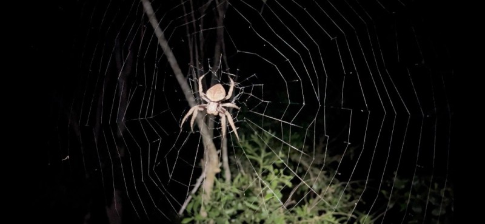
what depth is the pale tan spider at x=214, y=105 at
In centimetres, please.
Answer: around 35.6 centimetres
If I'm looking through this camera, how far away is the point at x=281, y=101? In centimetres, please.
Answer: around 36.6 centimetres
What's the z-distance of the point at x=433, y=175 from the camera? In centimetres, please.
Answer: around 32.5 centimetres
Tell me the distance from the viewpoint to the point at x=387, y=180. In centimetres, please.
Answer: around 35.2 centimetres
Could you work out the distance between the point at x=433, y=175 and the pale tan spider at x=214, y=105? In centimetres, please.
Answer: around 18.6 centimetres
Estimate how far from the lens the point at x=34, y=70 is. In centimetres, please.
Answer: around 32.1 centimetres
